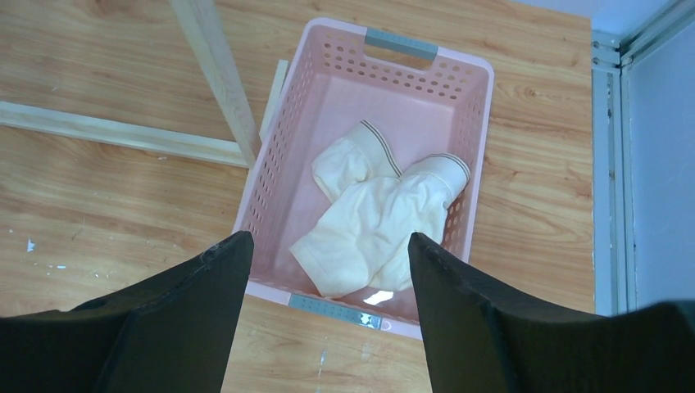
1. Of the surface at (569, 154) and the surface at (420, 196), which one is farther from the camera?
surface at (569, 154)
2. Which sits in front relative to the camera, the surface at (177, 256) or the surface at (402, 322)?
surface at (402, 322)
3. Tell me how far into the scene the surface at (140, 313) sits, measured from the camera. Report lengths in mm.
68
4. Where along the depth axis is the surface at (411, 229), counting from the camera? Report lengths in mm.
335
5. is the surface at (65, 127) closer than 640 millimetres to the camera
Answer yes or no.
Yes
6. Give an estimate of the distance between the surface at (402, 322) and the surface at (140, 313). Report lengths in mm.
258
